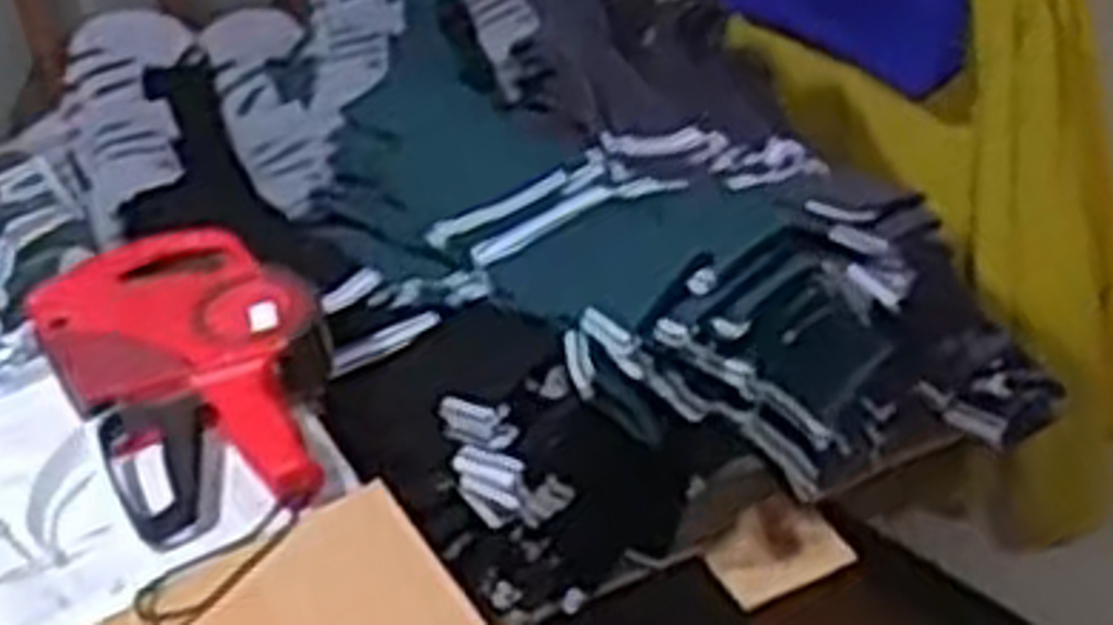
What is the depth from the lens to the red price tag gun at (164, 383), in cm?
98.2
